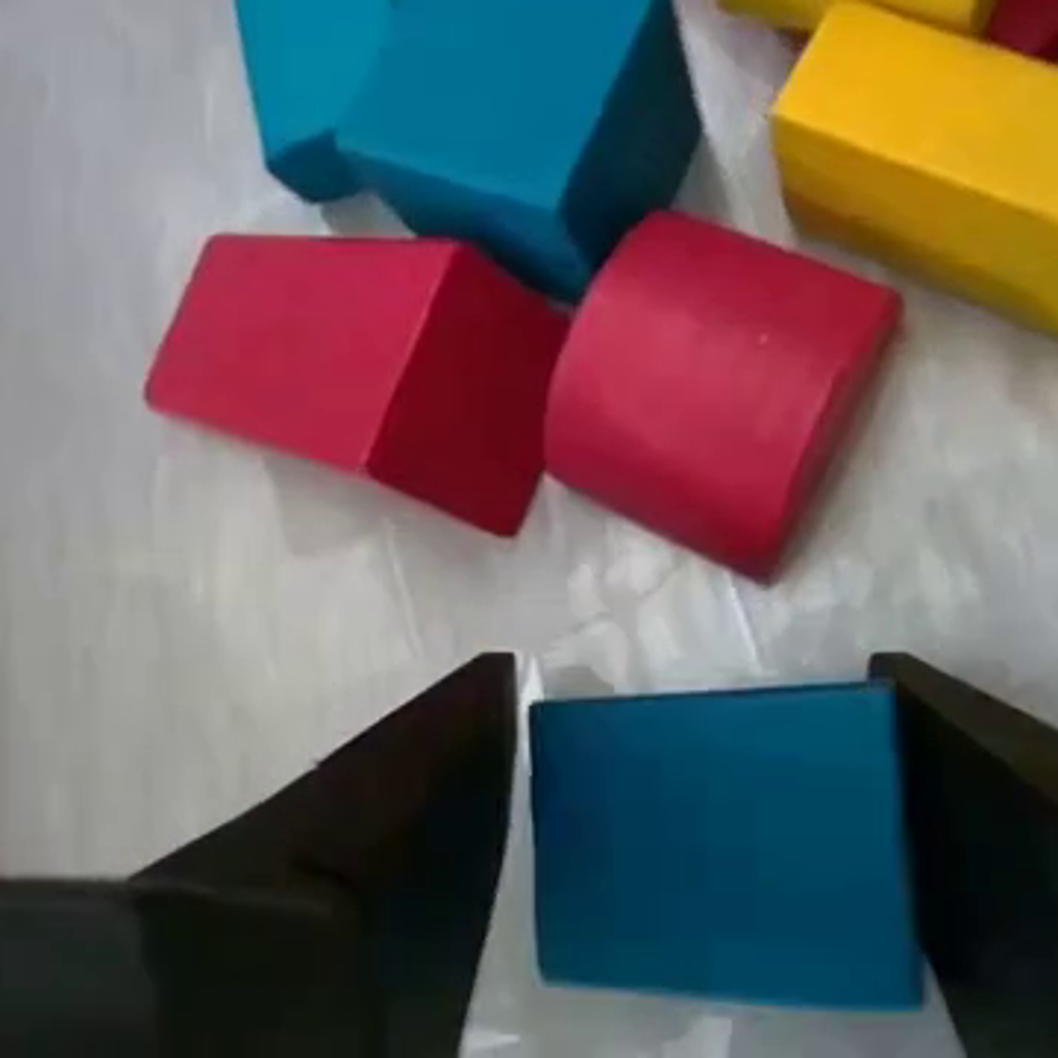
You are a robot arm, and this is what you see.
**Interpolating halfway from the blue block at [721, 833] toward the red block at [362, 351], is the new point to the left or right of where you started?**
left

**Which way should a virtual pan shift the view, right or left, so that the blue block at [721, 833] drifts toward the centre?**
right

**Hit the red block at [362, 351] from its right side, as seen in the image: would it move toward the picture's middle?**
no

